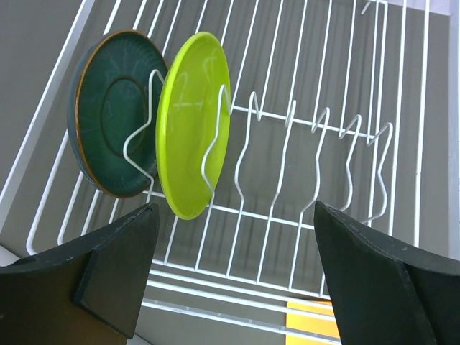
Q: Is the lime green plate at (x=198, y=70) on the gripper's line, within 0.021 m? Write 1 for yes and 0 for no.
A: 0
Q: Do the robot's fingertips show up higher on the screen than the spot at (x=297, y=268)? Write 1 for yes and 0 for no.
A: 1.
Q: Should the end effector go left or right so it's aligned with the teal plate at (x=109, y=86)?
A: Should be left.
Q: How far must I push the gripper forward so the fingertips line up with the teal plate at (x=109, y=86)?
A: Still 0.100 m.
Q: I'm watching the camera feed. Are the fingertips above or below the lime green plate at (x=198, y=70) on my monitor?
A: In the picture, the fingertips are below the lime green plate at (x=198, y=70).
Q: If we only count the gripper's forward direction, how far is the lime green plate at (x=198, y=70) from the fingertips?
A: About 0.125 m, forward only.
